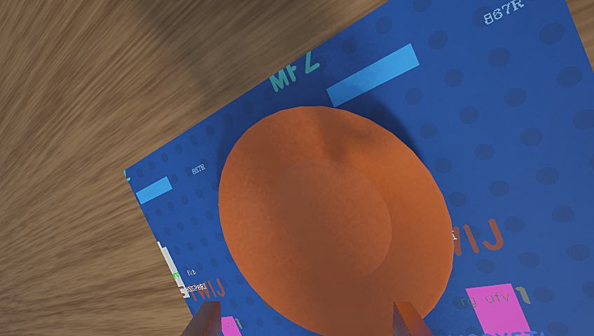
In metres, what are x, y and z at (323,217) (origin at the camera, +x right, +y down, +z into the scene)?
(0.019, 0.036, 0.225)

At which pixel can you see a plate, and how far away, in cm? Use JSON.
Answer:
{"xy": [335, 221], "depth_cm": 22.2}

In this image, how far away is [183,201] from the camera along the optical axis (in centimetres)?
29.7

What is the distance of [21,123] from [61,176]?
9.4 cm

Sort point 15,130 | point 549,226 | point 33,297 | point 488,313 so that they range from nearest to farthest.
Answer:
point 549,226 → point 488,313 → point 15,130 → point 33,297

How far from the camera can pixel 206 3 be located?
230 mm

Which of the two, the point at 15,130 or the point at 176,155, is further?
the point at 15,130

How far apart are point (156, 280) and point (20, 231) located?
312 millimetres

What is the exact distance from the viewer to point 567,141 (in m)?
0.154

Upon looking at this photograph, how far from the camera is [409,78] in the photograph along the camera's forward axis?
18.0cm

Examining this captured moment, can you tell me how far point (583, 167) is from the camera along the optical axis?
0.154m

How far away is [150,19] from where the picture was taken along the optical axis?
25.9 centimetres

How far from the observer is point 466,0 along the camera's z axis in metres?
0.159

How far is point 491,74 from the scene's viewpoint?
16.2 cm

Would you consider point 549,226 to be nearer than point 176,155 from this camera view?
Yes

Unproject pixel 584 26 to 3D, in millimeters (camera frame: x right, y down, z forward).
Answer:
(131, -64, 142)

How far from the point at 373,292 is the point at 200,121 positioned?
0.618 ft

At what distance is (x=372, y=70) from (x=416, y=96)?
1.20 inches
